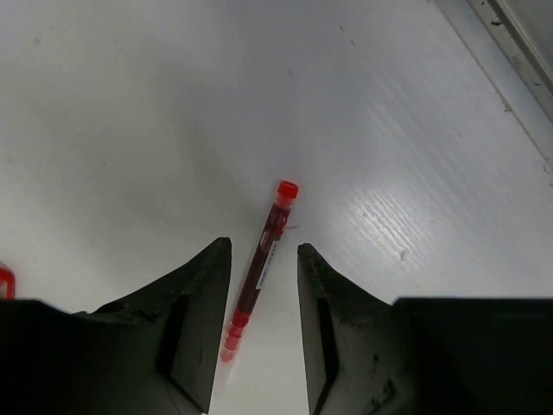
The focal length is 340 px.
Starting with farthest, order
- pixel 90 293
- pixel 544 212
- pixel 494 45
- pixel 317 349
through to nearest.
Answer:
pixel 90 293 > pixel 544 212 > pixel 494 45 > pixel 317 349

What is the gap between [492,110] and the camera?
0.479 feet

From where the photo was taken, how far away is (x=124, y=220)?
179 mm

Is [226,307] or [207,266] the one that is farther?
[226,307]

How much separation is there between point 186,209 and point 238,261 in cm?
3.9

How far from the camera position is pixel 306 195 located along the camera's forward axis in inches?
6.54

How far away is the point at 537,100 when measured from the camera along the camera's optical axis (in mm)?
145

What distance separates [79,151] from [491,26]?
0.194m

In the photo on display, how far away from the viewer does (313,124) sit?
0.155 m

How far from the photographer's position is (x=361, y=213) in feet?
0.547

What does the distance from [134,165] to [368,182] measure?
0.378 feet

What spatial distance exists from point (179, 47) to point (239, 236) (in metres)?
0.093

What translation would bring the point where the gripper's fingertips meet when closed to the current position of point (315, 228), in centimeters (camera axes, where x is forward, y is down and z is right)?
(2.2, -0.8, 2.6)

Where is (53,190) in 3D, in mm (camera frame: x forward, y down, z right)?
(177, -11, -118)

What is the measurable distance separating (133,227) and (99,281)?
4.3 cm

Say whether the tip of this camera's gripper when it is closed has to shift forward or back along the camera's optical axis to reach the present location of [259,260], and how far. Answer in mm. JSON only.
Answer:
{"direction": "forward", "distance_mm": 27}

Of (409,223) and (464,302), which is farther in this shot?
(409,223)

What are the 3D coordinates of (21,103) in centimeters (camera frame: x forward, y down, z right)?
(16.3, -5.2, -12.4)

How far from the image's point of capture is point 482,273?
0.565 ft

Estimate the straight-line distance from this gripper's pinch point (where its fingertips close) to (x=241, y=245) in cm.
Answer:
3.1

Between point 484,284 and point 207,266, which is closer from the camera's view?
point 207,266

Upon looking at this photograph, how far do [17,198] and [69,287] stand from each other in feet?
0.187

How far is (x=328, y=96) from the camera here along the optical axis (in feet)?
0.492

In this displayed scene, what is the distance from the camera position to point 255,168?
0.164 metres

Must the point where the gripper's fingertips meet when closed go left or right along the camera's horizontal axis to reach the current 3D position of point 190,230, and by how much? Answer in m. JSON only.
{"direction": "left", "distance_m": 0.039}

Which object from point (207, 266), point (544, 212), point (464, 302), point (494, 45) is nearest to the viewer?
point (464, 302)

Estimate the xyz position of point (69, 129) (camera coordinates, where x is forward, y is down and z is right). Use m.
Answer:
(0.165, -0.040, -0.102)
